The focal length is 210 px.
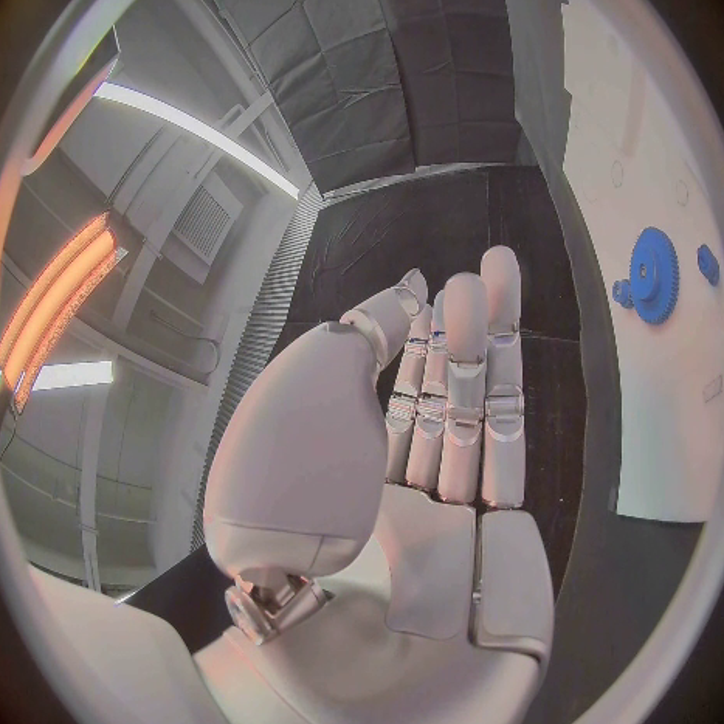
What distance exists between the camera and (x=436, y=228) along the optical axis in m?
0.892

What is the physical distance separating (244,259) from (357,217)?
103.1cm

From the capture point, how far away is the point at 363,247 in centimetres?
104.5

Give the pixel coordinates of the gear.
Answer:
[651,273]

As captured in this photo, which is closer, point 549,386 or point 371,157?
point 549,386

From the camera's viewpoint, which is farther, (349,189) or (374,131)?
(349,189)

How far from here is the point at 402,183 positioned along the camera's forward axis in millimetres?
1105

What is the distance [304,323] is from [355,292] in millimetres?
293

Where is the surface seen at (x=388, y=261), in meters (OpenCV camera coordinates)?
(0.124, -0.383, 0.945)

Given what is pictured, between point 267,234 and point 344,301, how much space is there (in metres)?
1.135

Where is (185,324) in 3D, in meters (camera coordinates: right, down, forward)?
(-1.411, -0.236, 1.322)

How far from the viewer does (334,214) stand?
1.277 metres

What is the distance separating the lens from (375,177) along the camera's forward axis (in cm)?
120.1

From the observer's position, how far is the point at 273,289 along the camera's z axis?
1.279m

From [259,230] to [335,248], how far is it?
3.256ft

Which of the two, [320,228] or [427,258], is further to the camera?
[320,228]

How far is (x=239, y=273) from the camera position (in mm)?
1489

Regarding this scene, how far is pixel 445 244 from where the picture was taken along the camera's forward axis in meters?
0.845
